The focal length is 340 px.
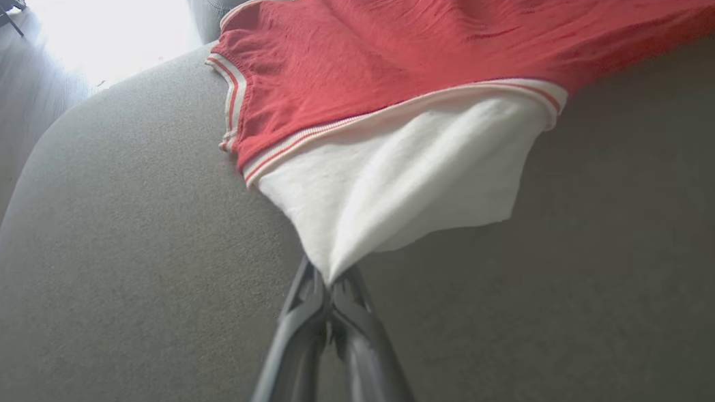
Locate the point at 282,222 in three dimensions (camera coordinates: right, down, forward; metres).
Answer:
(-0.042, 0.012, 0.183)

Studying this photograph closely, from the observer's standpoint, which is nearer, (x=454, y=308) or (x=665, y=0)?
(x=454, y=308)

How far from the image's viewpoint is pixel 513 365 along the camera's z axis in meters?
0.140

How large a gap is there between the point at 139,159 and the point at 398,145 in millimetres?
201

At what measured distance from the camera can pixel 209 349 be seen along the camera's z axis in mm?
149

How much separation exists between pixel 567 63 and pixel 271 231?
18.6cm

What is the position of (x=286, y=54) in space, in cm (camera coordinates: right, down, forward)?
(-5.8, -11.9, 26.8)

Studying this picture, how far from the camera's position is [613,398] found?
136 millimetres

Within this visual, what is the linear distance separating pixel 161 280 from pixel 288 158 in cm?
9.8

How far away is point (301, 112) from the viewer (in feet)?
0.684

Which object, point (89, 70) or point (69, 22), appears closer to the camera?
point (89, 70)

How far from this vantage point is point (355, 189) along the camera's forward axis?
0.134m

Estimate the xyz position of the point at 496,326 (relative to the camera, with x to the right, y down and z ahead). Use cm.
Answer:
(5.9, 5.4, 14.7)

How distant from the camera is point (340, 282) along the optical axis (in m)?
0.093

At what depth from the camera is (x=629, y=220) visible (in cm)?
16.8

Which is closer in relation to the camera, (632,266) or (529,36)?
(632,266)

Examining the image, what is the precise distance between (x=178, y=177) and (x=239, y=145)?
50 millimetres

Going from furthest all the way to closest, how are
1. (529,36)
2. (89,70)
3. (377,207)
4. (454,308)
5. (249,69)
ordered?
1. (89,70)
2. (249,69)
3. (529,36)
4. (454,308)
5. (377,207)

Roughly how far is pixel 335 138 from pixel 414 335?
97 mm

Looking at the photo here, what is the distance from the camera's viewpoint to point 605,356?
142mm

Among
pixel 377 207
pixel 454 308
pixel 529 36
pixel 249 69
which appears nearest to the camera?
pixel 377 207

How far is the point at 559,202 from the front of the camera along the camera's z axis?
0.174 metres

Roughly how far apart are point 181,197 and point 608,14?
0.293m
